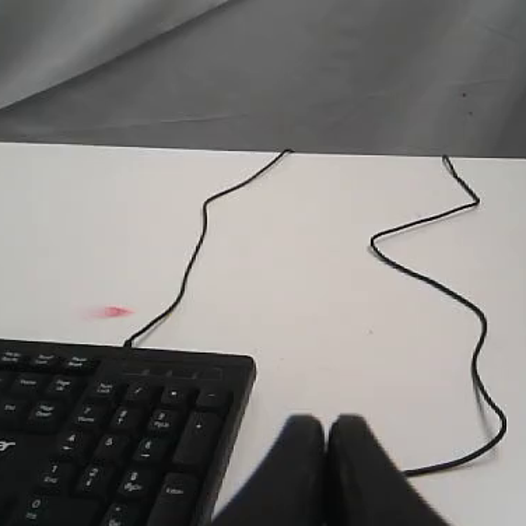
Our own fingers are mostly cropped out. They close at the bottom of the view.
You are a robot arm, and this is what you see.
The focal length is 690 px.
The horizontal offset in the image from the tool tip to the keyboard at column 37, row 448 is 0.134 m to the left.
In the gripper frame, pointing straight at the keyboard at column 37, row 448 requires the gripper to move down.
